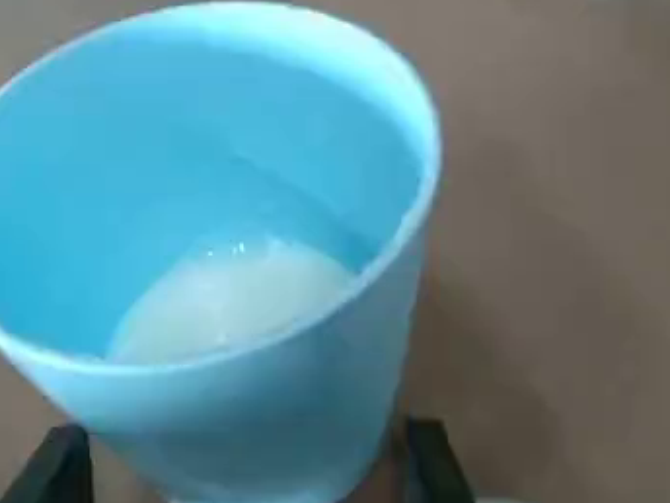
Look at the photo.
Depth check: which is nearer the camera, pixel 517,108 or pixel 653,297?
=> pixel 653,297
Is pixel 513,73 nearer the camera than pixel 166,305 is? (Y/N)
=> N
Is pixel 497,110 located more distant from the camera compared to pixel 653,390? (Y/N)
=> Y
Are the camera and pixel 546,279 separated by more than 0.3m? (Y/N)
=> N
Now find how far pixel 497,110 is from pixel 653,390. Measure in metres.
=> roughly 0.100m
Report the point-to-point distance between pixel 517,108 and pixel 513,73. Measure in metres.
=> roughly 0.017m
Can you estimate how far pixel 653,297 is from pixel 546,279? Measure in metres.
=> roughly 0.025m
